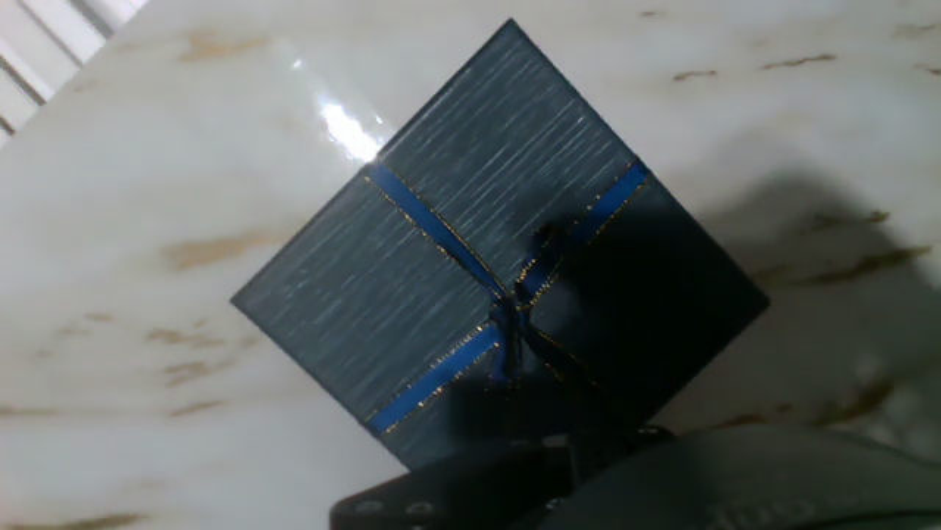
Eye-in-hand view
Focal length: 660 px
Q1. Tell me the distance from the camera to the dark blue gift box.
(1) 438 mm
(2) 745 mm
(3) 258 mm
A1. (3) 258 mm

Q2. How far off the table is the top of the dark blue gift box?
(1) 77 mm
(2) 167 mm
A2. (1) 77 mm

